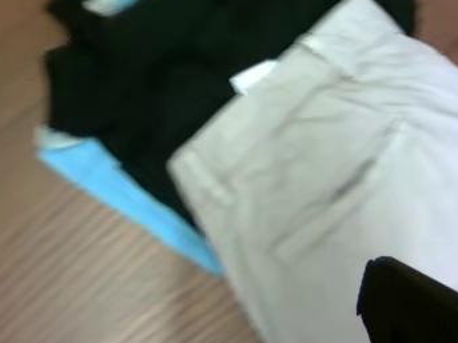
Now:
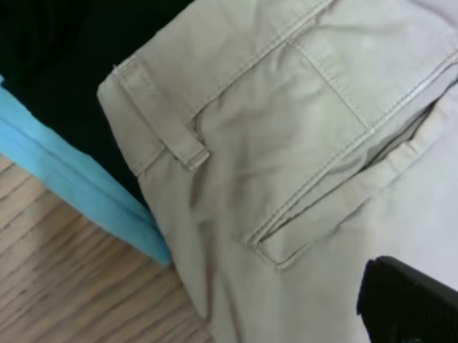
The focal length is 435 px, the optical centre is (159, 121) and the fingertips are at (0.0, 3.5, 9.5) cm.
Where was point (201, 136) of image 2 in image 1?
[230, 187]
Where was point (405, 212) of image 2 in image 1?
[366, 230]
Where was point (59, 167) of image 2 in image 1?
[150, 215]
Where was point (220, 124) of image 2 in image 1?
[241, 180]
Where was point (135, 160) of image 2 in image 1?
[191, 202]
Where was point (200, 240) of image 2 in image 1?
[236, 249]
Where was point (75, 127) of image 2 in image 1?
[160, 189]
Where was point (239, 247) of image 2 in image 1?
[260, 252]
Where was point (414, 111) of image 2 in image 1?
[358, 164]
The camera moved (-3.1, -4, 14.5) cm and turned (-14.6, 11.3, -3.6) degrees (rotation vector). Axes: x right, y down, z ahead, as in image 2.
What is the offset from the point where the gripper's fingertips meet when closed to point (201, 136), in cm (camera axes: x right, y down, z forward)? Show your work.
Same point in image 1: (230, 187)
Lens distortion: small
With the camera's turn undone = (230, 187) rotated by (14.6, -11.3, 3.6) degrees = (142, 77)
Shift in x = 142 − 201 = -59 px
Pixels from centre = 142 − 159 = -17 px
Depth = (focal length × move right − pixels from centre × move ahead) / shift = (435 × (-3.1) − (-17) × 14.5) / (-59) = (-1348.5 − (-246.5)) / (-59) = -1102 / (-59) = 18.7 cm
Right of the camera = (x − centre x) × depth / focal length = (201 − 159) × 18.7 / 435 = 1.8 cm
Down from the camera = (y − centre y) × depth / focal length = (136 − 121) × 18.7 / 435 = 0.6 cm
Offset = (right, down, depth) − fingertips = (1.8, 0.6, 18.7) − (0.0, 3.5, 9.5) = (1.8, -2.9, 9.2) cm
Is that point where the fingertips would close? no
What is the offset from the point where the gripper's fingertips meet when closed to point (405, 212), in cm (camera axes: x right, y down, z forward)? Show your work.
Same point in image 1: (366, 230)
Lens distortion: small
With the camera's turn undone = (366, 230) rotated by (14.6, -11.3, 3.6) degrees = (261, 122)
Shift in x = 261 − 405 = -144 px
Pixels from centre = 261 − 159 = 102 px
Depth = (focal length × move right − pixels from centre × move ahead) / shift = (435 × (-3.1) − 102 × 14.5) / (-144) = (-1348.5 − 1479) / (-144) = -2827.5 / (-144) = 19.6 cm
Right of the camera ≈ 11.2 cm
Down from the camera ≈ 4.2 cm
Offset = (right, down, depth) − fingertips = (11.2, 4.2, 19.6) − (0.0, 3.5, 9.5) = (11.2, 0.7, 10.1) cm
Is that point where the fingertips would close? no
